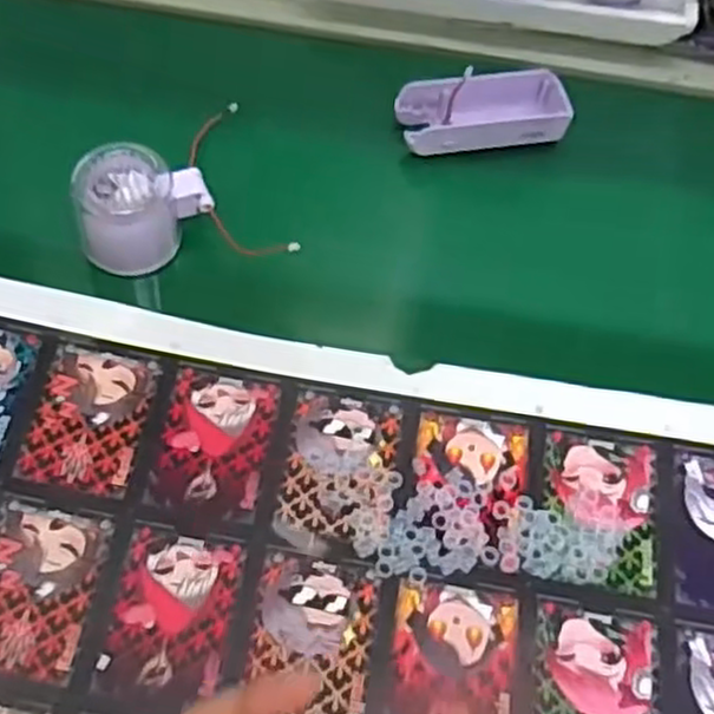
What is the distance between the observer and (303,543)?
42.5 centimetres

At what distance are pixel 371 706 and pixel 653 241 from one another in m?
0.340

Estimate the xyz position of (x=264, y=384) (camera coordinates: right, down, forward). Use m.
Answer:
(-0.051, 0.015, 0.470)

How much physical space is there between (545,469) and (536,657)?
3.78 inches

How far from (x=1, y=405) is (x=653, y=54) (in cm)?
49.9

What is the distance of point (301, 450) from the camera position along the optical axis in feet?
1.473

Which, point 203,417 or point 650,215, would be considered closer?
point 203,417

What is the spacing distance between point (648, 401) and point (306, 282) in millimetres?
229

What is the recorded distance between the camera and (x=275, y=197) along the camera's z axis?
56.6cm

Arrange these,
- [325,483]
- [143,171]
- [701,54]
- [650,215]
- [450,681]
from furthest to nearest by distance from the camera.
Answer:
[701,54] > [650,215] > [143,171] > [325,483] > [450,681]

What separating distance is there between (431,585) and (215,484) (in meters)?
0.118

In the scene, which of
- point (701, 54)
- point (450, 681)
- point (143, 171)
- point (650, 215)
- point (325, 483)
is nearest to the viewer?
point (450, 681)

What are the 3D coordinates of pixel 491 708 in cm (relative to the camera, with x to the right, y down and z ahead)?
(6.0, 15.9, 39.3)

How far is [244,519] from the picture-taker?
1.405ft

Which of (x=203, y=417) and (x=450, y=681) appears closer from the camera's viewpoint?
(x=450, y=681)

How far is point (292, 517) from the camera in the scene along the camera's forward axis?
0.431 meters

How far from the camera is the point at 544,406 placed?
18.49 inches

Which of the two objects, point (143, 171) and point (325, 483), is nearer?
point (325, 483)

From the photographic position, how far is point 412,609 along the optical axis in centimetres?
41.3

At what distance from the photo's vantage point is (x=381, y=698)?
39.1cm

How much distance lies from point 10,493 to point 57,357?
7.9cm

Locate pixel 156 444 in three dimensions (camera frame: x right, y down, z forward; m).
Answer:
(-0.105, 0.046, 0.443)

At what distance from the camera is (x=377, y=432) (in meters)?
0.458
